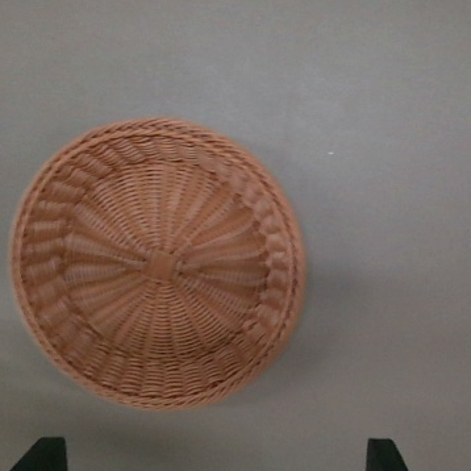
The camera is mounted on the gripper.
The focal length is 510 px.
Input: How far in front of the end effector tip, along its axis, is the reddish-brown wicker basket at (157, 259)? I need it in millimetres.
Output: 386
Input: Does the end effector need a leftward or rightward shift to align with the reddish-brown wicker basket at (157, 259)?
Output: left
